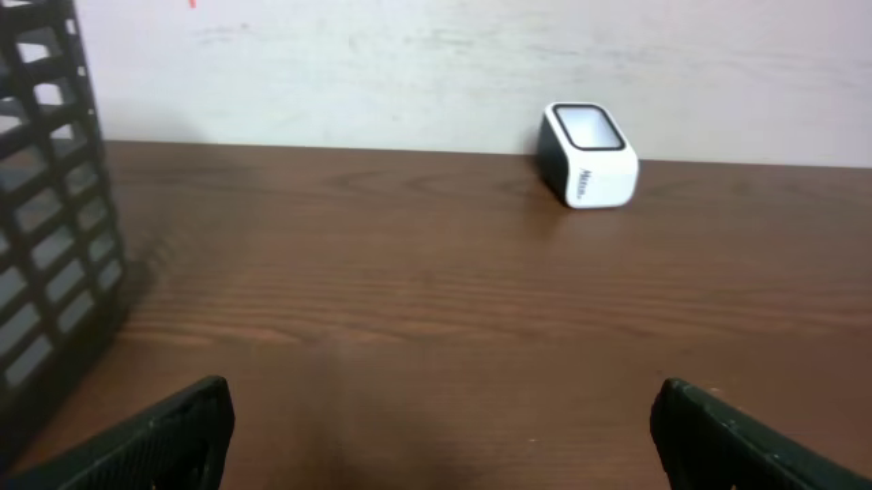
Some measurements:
(1) In the approach direction, what's the distance between the fingertips and the small white box seen at (586, 155)?
(A) 59 cm
(B) 41 cm
Solution: B
(2) Which side of the fingers is the small white box seen at (586, 155) on, and how far over?
(A) 16 cm left
(B) 16 cm right
Solution: B
